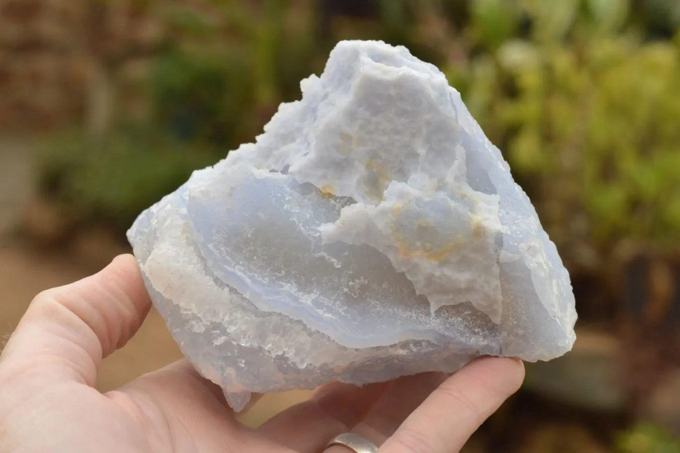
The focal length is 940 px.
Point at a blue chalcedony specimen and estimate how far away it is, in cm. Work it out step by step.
Pixel: (355, 242)
Opposite edges: (141, 266), (536, 221)
Apparent size = √((536 − 141)² + (266 − 221)²) = 398 px
True size ≈ 13.5 cm
Distance = focal length × true size ÷ apparent size = 940 × 13.5 ÷ 398 = 31.9 cm
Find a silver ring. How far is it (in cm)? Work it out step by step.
Pixel: (353, 443)
Opposite edges: (331, 439), (377, 447)
Apparent size = √((377 − 331)² + (447 − 439)²) = 47 px
True size ≈ 1.7 cm
Distance = focal length × true size ÷ apparent size = 940 × 1.7 ÷ 47 = 34.0 cm
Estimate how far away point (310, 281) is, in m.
0.32
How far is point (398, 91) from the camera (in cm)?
31.4
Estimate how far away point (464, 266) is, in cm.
31.7
